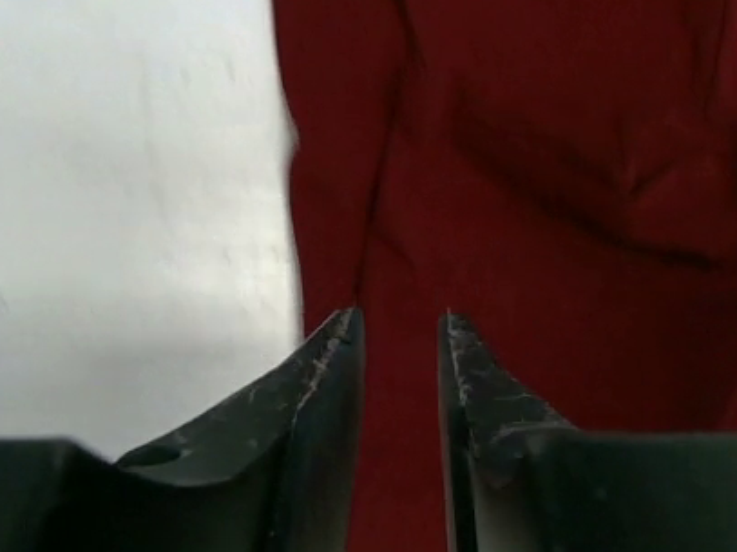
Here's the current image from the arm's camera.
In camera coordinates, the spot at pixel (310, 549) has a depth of four inches.
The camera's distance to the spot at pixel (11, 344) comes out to ten inches.
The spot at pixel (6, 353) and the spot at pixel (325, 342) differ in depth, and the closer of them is the spot at pixel (325, 342).
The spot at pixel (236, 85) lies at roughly eleven inches from the camera.
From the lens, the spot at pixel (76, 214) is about eleven inches away.
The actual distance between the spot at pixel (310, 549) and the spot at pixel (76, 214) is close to eight inches.
